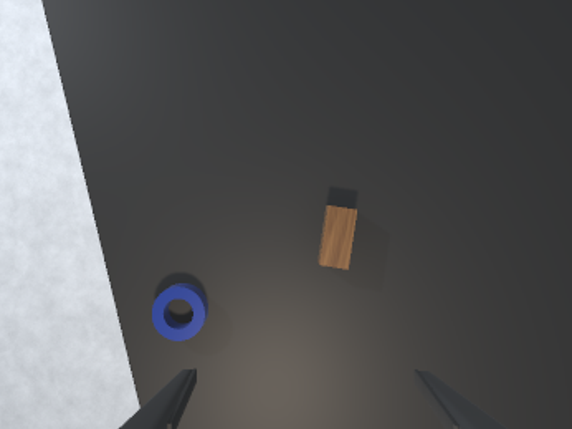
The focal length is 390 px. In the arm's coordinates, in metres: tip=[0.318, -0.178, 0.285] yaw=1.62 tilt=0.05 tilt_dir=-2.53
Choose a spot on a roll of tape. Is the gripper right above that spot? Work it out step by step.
Roll of tape: at (166, 318)
Going straight down, the gripper lands at: (296, 266)
Error right in the picture ~ -0.139 m
Error up in the picture ~ -0.054 m
Picture right, in the arm's axes = (cos(yaw), sin(yaw)) = (cos(1.62), sin(1.62)) = (-0.049, 0.999)
Picture up, in the arm's axes = (-sin(yaw), cos(yaw)) = (-0.999, -0.049)
Move = error right * picture right + error up * picture up = -0.139 * (-0.049, 0.999) + (-0.054) * (-0.999, -0.049) = (0.061, -0.136) m
Goal = tip + move = (0.318, -0.178) + (0.061, -0.136) = (0.379, -0.314) m
Distance to move = sqrt(0.061**2 + (-0.136)**2) = 0.149 m
Lined up (within 0.02 m)? 0.149 >= 0.02, so no
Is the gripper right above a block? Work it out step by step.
Block: at (338, 237)
Going straight down, the gripper lands at: (296, 266)
Error right in the picture ~ 0.043 m
Error up in the picture ~ 0.034 m
Picture right, in the arm's axes = (cos(yaw), sin(yaw)) = (cos(1.62), sin(1.62)) = (-0.049, 0.999)
Picture up, in the arm's axes = (-sin(yaw), cos(yaw)) = (-0.999, -0.049)
Move = error right * picture right + error up * picture up = 0.043 * (-0.049, 0.999) + 0.034 * (-0.999, -0.049) = (-0.036, 0.041) m
Goal = tip + move = (0.318, -0.178) + (-0.036, 0.041) = (0.282, -0.137) m
Distance to move = sqrt((-0.036)**2 + 0.041**2) = 0.055 m
Lined up (within 0.02 m)? 0.055 >= 0.02, so no
